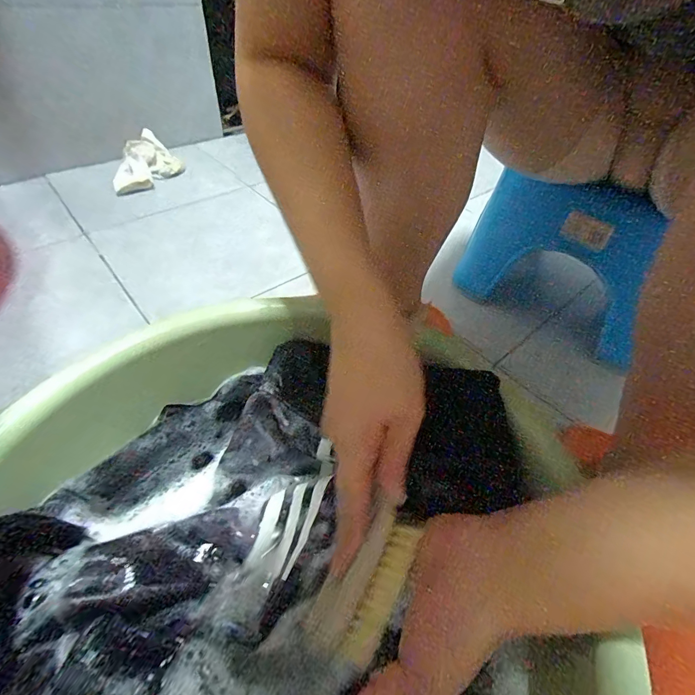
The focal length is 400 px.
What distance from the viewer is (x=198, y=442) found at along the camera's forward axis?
0.324 metres

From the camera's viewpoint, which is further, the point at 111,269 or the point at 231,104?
the point at 231,104

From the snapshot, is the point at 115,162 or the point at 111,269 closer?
the point at 111,269

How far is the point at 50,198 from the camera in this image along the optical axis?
709mm

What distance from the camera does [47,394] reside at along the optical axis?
0.293 m

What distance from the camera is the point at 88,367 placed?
31.1 cm

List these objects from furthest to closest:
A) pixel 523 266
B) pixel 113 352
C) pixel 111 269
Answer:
pixel 111 269 > pixel 523 266 > pixel 113 352

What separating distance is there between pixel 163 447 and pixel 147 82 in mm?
825

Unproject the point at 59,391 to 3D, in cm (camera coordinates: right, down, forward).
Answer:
(-20.0, 2.9, 29.6)

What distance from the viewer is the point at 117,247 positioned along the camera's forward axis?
0.630 meters

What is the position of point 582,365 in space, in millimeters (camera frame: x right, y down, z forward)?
(266, 18, 433)

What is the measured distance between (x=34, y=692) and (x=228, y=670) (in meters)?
0.098

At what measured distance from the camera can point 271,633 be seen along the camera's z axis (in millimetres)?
265

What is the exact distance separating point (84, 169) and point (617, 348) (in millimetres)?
935

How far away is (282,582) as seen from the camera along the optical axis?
0.279 metres

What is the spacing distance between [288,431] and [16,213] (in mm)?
672

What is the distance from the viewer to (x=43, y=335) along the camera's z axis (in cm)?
50.1

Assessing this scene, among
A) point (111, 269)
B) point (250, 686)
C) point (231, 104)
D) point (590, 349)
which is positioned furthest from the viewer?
point (231, 104)

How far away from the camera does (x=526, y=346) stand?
0.497 metres

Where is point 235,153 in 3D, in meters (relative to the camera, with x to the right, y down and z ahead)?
(-0.240, -0.434, 0.869)

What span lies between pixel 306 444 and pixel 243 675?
5.43 inches

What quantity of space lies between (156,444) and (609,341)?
0.438 m

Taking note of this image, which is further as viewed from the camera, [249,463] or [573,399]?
[573,399]
